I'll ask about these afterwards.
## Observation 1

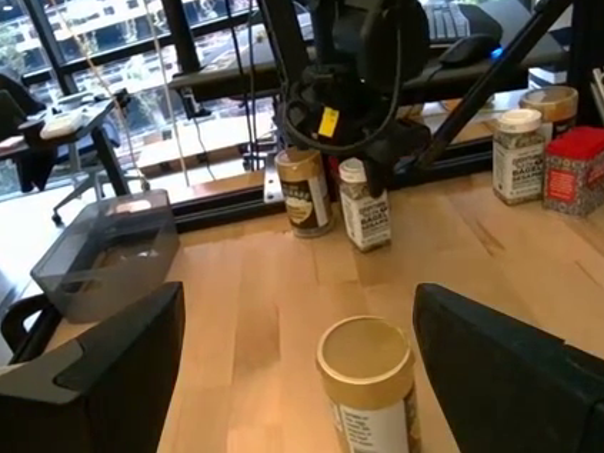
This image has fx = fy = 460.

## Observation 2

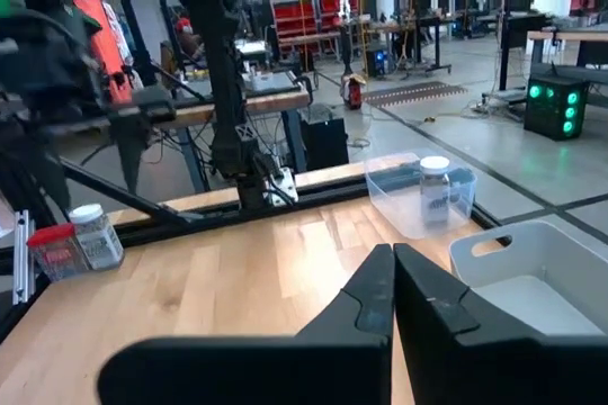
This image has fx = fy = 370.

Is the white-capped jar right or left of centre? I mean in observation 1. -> right
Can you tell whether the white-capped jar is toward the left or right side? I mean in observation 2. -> left
